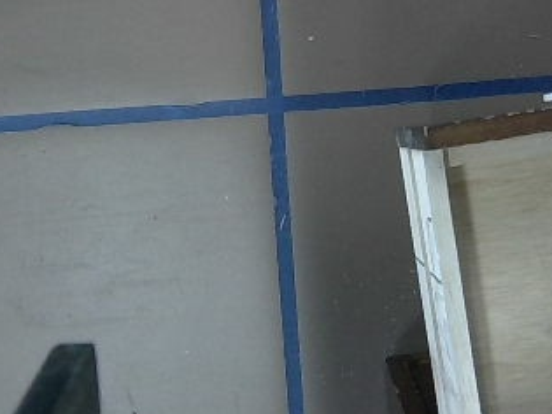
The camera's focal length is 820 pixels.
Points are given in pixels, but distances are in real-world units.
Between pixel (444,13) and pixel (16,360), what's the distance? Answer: roughly 34.1cm
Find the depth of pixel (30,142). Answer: roughly 49.8cm
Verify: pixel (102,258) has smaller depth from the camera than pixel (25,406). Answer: no
